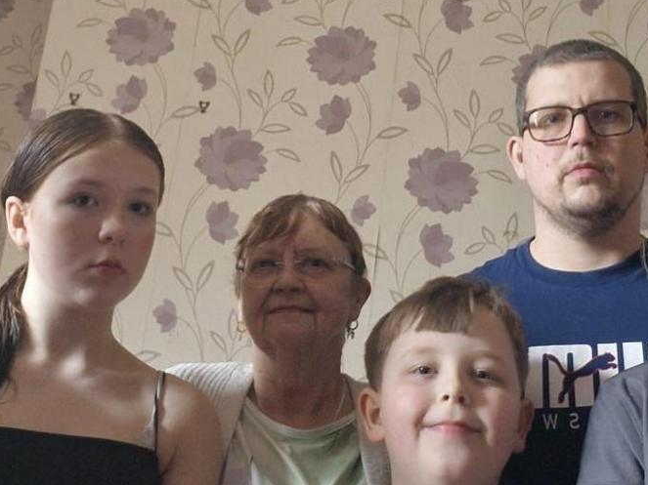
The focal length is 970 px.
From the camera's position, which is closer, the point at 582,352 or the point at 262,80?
the point at 582,352

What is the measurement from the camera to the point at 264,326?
1335 millimetres

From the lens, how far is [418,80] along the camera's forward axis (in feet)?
7.88

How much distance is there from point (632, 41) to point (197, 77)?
1.09 metres

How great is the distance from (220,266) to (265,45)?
0.59 m

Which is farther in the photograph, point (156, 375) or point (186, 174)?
point (186, 174)

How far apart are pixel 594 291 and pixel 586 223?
0.10 m

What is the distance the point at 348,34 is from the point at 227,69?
32 cm

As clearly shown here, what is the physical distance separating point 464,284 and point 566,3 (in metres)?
1.40

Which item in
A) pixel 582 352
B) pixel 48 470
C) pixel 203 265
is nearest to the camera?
pixel 48 470

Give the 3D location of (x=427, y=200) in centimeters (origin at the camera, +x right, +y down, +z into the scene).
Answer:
(25, -10, 231)

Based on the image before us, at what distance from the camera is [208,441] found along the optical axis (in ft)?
3.94

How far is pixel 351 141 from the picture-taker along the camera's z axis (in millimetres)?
2358

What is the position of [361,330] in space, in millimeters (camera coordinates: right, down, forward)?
(85, 201, 2209)

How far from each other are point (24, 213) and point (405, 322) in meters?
0.50

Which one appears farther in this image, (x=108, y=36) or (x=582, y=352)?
(x=108, y=36)

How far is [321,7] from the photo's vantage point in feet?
8.12

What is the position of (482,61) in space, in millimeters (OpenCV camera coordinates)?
(394, -450, 2408)

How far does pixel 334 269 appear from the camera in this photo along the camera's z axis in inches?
53.6

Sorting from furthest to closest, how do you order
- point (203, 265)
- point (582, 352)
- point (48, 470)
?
point (203, 265) → point (582, 352) → point (48, 470)

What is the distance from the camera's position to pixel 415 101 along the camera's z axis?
2.39 meters

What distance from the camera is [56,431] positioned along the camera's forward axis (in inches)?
44.6

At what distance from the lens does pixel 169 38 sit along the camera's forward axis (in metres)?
2.48
